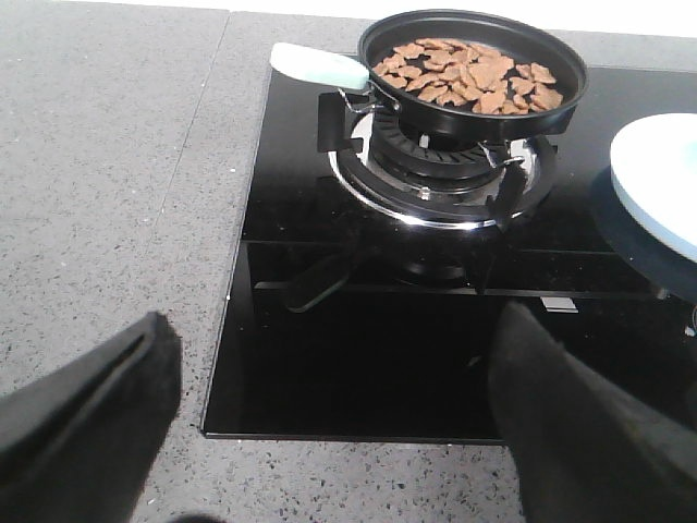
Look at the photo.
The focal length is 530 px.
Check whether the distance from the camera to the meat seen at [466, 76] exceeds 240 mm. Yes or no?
yes
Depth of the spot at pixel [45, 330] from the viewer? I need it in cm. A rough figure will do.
approx. 31 cm
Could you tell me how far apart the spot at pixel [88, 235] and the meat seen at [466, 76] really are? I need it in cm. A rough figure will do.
approx. 29 cm
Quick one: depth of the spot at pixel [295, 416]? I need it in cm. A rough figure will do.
approx. 28 cm
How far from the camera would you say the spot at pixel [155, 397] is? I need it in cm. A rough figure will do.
approx. 9 cm
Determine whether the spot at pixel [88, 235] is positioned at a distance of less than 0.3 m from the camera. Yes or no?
no
